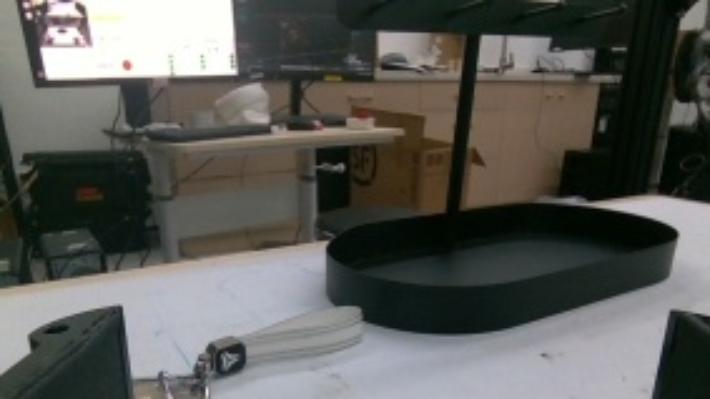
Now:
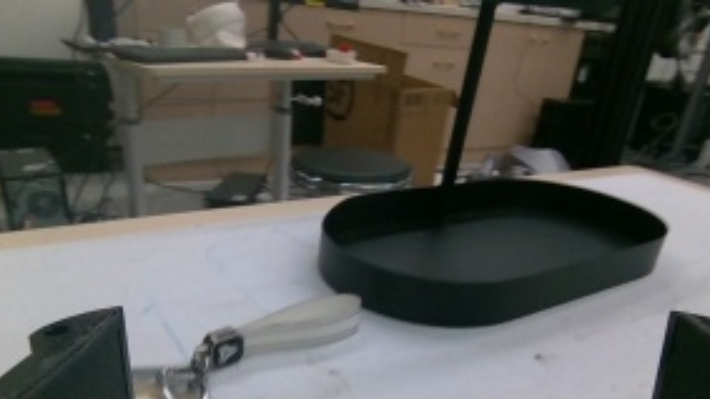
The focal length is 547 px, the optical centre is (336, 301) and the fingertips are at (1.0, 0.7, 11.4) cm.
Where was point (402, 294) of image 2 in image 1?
[405, 305]
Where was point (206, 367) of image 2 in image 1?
[209, 373]
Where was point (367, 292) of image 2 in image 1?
[370, 305]
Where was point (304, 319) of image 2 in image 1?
[305, 328]
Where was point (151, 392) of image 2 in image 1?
[154, 395]
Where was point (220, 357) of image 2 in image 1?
[222, 364]
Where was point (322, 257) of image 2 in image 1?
[328, 280]
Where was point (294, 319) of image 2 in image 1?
[295, 328]
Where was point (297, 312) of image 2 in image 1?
[298, 322]
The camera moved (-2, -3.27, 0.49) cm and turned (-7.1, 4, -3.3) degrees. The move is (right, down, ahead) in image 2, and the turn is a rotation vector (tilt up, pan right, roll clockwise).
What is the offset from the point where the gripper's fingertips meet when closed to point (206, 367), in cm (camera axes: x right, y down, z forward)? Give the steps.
In image 1: (209, 373)
Lens distortion: small
Without the rotation = (209, 373) rotated by (7.1, -4, 3.3) degrees = (167, 297)
Parallax in y = 297 - 367 = -70 px
Pixels from centre = 297 - 301 = -4 px
Depth = (focal length * move down - pixels from centre * move ahead) / parallax = (547 * (-3.27) - (-4) * 0.49) / (-70) = (-1788.69 - (-1.96)) / (-70) = -1786.73 / (-70) = 25.5 cm
Right of the camera = (x - centre x) * depth / focal length = (206 - 336) * 25.5 / 547 = -6.1 cm
Down from the camera = (y - centre y) * depth / focal length = (367 - 301) * 25.5 / 547 = 3.1 cm
Offset = (right, down, depth) - fingertips = (-6.1, 3.1, 25.5) - (1.0, 0.7, 11.4) = (-7.1, 2.4, 14.1) cm
If I closed now, would that point be between the fingertips? no
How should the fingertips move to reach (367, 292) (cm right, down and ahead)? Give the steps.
In image 1: (370, 305)
Lens distortion: small
Without the rotation = (370, 305) rotated by (7.1, -4, 3.3) degrees = (334, 238)
Parallax in y = 238 - 292 = -54 px
Pixels from centre = 238 - 301 = -63 px
Depth = (focal length * move down - pixels from centre * move ahead) / parallax = (547 * (-3.27) - (-63) * 0.49) / (-54) = (-1788.69 - (-30.87)) / (-54) = -1757.82 / (-54) = 32.6 cm
Right of the camera = (x - centre x) * depth / focal length = (367 - 336) * 32.6 / 547 = 1.8 cm
Down from the camera = (y - centre y) * depth / focal length = (292 - 301) * 32.6 / 547 = -0.5 cm
Offset = (right, down, depth) - fingertips = (1.8, -0.5, 32.6) - (1.0, 0.7, 11.4) = (0.8, -1.2, 21.2) cm
If I closed now, would that point be between the fingertips? no
